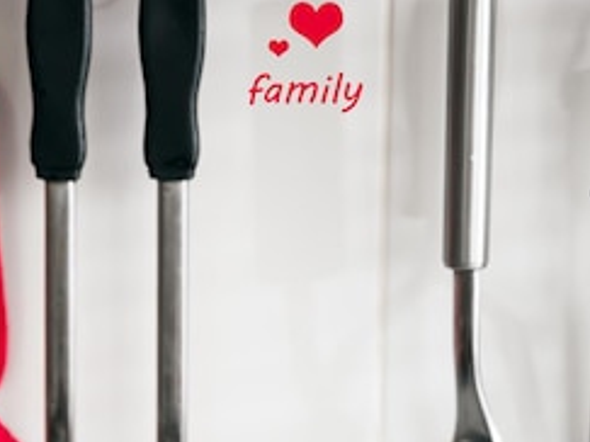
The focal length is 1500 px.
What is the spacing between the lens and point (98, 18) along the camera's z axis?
0.78m

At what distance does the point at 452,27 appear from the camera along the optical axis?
0.72m

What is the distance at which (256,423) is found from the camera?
0.80 metres

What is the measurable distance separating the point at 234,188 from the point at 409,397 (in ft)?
0.47

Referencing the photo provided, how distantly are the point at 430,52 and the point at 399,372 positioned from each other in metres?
0.17

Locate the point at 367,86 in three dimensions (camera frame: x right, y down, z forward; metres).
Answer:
(0.04, -0.07, 0.78)

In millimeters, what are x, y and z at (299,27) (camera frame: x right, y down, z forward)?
(2, -100, 781)

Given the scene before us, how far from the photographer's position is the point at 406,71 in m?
0.78

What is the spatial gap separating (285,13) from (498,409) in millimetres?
236

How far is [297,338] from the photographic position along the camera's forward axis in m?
0.80

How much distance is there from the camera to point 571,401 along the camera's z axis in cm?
80

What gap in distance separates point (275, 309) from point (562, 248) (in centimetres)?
15

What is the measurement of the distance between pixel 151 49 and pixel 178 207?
77mm

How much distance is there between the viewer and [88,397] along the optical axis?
2.62ft

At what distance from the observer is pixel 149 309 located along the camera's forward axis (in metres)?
0.79

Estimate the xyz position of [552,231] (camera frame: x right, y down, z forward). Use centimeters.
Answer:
(13, 1, 79)

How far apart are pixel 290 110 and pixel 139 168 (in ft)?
0.28

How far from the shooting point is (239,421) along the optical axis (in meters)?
0.80
